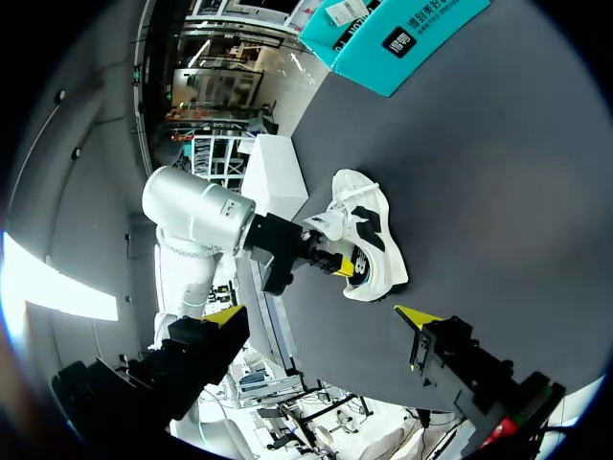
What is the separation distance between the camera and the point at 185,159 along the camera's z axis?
294.8cm

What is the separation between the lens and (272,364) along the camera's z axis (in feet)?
6.939

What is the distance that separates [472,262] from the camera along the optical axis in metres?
0.248

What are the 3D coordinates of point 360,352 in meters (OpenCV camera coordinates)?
(0.110, 0.323, 0.484)

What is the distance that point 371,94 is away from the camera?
0.383 metres

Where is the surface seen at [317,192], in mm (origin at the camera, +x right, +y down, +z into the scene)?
(-11, -135, 615)

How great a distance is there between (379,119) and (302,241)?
319 millimetres

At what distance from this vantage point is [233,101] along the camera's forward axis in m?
4.117

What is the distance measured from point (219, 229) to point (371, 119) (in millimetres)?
391

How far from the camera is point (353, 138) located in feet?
1.491

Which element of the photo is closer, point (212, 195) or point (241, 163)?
point (212, 195)

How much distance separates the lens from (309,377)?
64.43 inches

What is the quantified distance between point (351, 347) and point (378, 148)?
0.530 metres

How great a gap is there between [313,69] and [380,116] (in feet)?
8.157

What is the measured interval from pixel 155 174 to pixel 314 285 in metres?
0.568

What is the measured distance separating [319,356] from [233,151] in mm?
4160

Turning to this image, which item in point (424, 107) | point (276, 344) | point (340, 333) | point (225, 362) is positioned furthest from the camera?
point (276, 344)

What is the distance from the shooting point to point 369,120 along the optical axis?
15.89 inches

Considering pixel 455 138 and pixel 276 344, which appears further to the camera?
pixel 276 344

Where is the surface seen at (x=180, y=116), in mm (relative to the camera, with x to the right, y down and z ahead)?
(-2269, -1927, 2226)

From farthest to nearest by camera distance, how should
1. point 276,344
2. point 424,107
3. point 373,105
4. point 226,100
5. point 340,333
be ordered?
point 226,100 > point 276,344 > point 340,333 > point 373,105 > point 424,107

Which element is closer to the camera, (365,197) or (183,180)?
(183,180)

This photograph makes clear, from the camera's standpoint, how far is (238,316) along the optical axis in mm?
95
